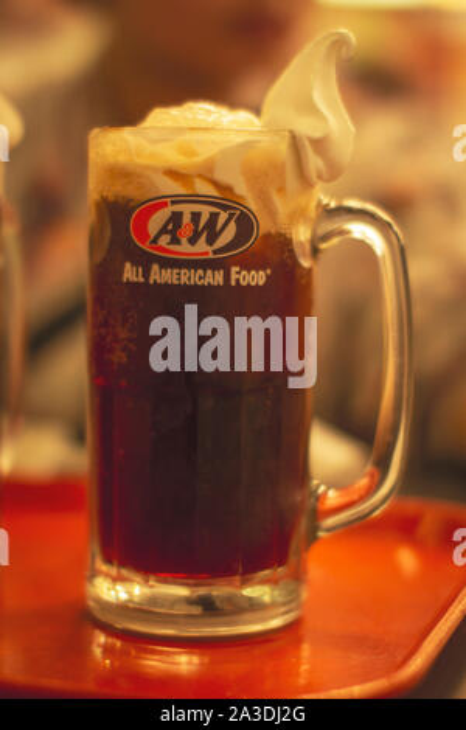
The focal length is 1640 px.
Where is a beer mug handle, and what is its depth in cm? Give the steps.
Location: (393, 365)
Endpoints: (372, 514), (375, 207)
Span in pixels = sqrt((375 - 372)**2 + (514 - 207)**2) = 307 px
Physical span ~ 10.0 cm
Depth = focal length * physical span / span in pixels = 1640 * 10.0 / 307 = 53.4 cm
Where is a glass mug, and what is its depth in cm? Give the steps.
Location: (213, 417)
Endpoints: (213, 636), (218, 132)
Span in pixels = sqrt((218 - 213)**2 + (636 - 132)**2) = 504 px
Physical span ~ 15.6 cm
Depth = focal length * physical span / span in pixels = 1640 * 15.6 / 504 = 50.8 cm
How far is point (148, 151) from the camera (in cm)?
49.6
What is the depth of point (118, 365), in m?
0.512
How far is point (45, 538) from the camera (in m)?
0.624
